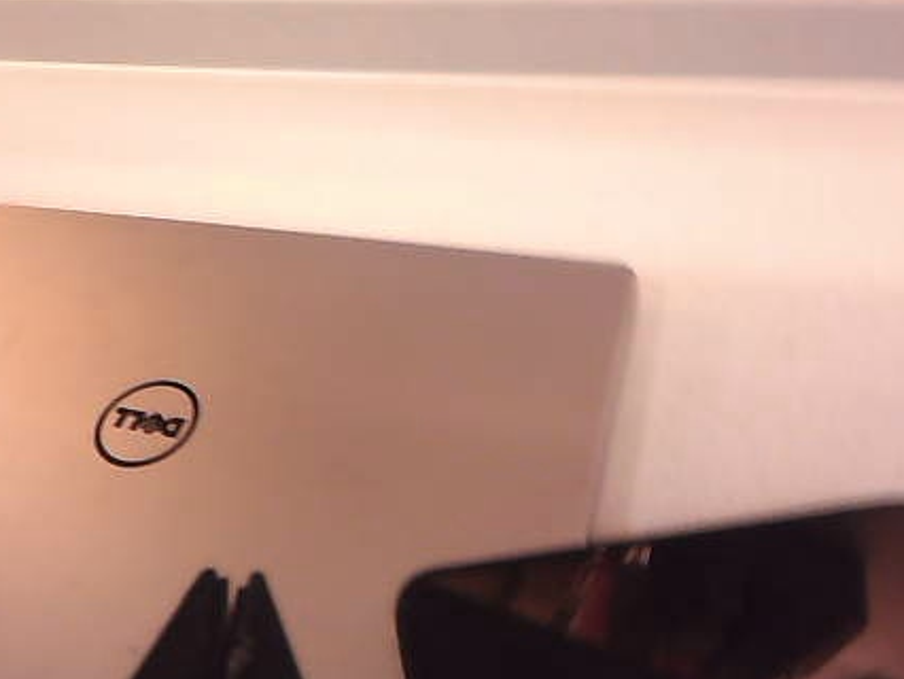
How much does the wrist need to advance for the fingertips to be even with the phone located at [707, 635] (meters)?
Looks like 0.114 meters.
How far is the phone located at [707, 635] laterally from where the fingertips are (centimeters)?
Approximately 11.4 centimeters right.
